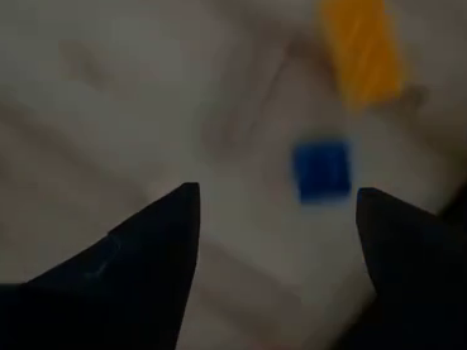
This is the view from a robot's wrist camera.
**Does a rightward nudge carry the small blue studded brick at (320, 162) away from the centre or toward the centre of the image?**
Away from the centre.

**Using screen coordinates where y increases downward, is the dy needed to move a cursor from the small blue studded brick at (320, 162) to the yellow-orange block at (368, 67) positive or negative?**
Negative.

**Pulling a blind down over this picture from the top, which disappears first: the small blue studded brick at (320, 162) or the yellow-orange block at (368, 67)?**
The yellow-orange block.

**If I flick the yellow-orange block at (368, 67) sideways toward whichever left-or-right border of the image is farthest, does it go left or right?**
Left.

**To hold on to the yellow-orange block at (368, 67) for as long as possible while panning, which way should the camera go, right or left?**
Right.

